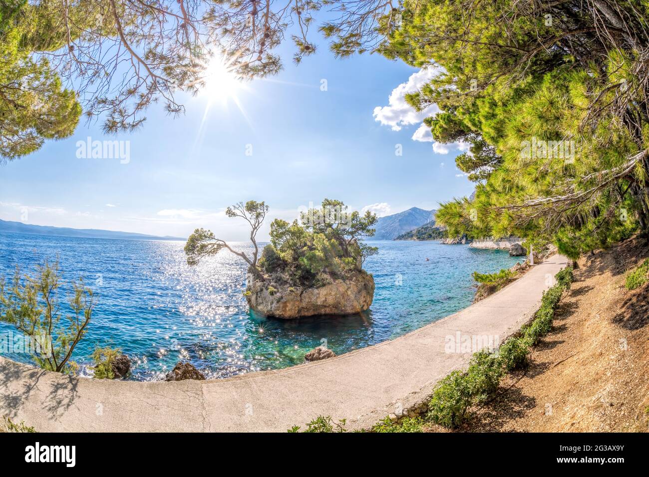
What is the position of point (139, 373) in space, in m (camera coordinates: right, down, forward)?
(-7.84, 5.73, 11.46)

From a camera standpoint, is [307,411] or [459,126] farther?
[459,126]

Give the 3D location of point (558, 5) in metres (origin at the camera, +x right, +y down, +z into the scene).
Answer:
(4.16, -4.13, 4.81)

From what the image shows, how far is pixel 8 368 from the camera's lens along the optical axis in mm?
6277

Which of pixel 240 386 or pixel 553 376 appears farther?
pixel 240 386

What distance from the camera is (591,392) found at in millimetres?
3752

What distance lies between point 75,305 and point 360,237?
19307 mm

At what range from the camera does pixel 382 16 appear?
16.5 ft

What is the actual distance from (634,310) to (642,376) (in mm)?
3096

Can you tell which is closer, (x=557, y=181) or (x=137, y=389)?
(x=557, y=181)

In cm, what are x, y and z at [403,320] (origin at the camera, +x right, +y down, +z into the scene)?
(549, 570, 1881)

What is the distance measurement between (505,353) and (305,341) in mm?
11458

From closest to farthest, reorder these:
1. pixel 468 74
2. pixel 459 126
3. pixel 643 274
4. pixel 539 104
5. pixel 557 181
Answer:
pixel 539 104
pixel 557 181
pixel 468 74
pixel 643 274
pixel 459 126

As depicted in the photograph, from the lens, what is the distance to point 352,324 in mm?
17969

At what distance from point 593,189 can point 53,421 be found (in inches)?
380

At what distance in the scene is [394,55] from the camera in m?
5.93

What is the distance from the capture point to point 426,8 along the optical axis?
203 inches

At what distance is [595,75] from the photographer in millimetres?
4852

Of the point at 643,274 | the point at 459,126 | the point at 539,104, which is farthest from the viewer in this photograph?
the point at 459,126

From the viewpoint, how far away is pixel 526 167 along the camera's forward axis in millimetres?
4359

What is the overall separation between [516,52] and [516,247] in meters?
60.1

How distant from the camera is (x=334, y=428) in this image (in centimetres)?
418

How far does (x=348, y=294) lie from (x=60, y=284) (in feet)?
50.2
